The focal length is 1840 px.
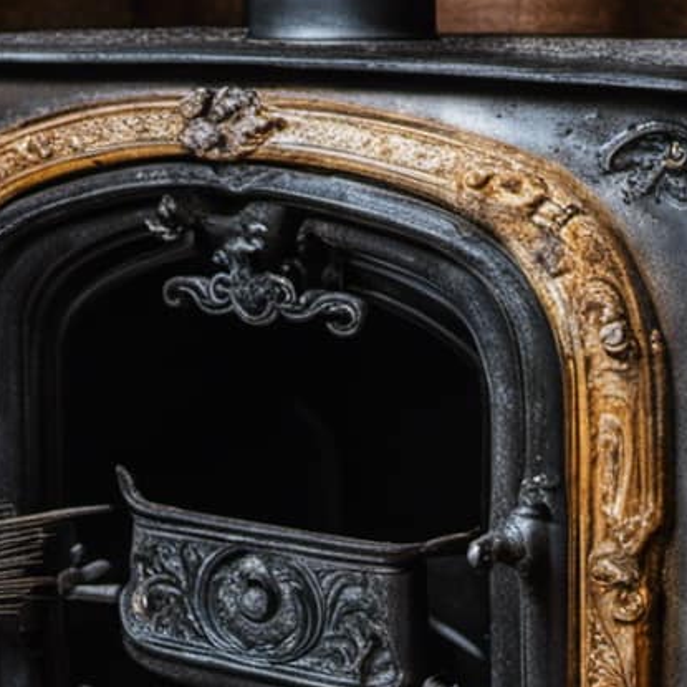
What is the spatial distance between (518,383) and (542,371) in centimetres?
2

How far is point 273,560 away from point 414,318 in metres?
0.23

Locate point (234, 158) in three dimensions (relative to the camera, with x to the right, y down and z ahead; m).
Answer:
(-0.09, -0.14, 1.44)

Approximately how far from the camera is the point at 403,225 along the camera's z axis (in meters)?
1.38

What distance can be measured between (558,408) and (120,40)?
52 cm

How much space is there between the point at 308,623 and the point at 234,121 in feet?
1.32

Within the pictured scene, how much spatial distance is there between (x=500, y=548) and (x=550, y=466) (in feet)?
0.23

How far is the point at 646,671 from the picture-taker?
135 centimetres

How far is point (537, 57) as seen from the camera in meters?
1.36

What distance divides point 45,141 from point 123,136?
0.26ft

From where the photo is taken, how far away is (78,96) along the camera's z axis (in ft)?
5.03

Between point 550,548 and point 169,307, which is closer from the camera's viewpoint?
point 550,548

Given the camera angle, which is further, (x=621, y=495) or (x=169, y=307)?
(x=169, y=307)

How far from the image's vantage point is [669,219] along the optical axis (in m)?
1.32

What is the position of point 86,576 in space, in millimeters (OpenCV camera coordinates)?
(-228, 207, 1612)

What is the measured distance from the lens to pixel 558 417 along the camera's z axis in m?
1.35

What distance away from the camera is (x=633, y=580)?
1335 mm

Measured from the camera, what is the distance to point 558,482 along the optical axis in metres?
1.36

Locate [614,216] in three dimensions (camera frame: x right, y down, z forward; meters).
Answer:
(0.19, -0.09, 1.33)

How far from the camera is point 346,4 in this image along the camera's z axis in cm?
156
